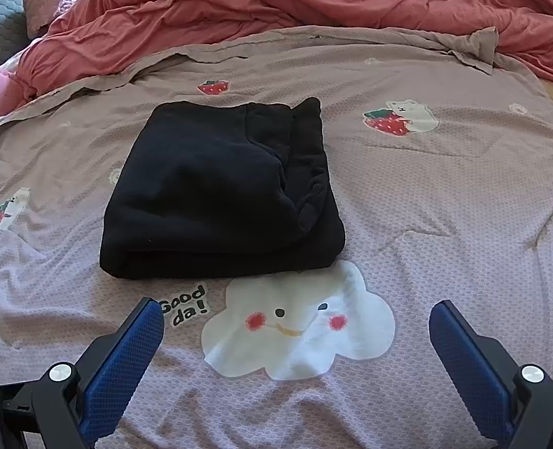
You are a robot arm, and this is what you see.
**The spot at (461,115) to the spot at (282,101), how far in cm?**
25.0 centimetres

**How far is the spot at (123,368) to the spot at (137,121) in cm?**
45.4 centimetres

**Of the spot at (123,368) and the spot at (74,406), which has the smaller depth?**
The spot at (74,406)

